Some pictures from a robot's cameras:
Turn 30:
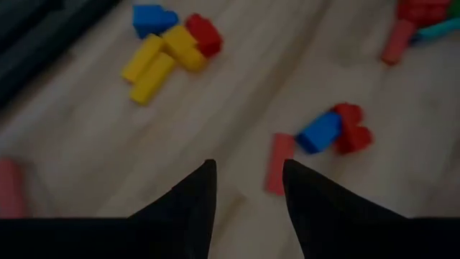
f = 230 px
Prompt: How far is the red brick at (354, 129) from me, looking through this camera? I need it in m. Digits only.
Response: 0.289

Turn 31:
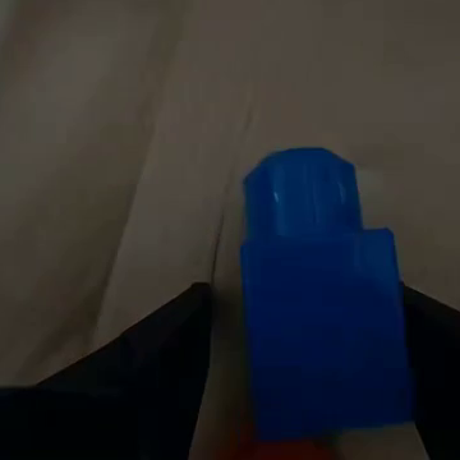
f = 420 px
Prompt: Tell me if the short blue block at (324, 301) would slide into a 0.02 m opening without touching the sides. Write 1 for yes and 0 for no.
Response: 0

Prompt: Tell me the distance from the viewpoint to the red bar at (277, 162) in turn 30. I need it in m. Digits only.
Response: 0.290

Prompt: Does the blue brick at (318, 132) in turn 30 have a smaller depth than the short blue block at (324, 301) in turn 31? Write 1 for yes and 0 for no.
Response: 0

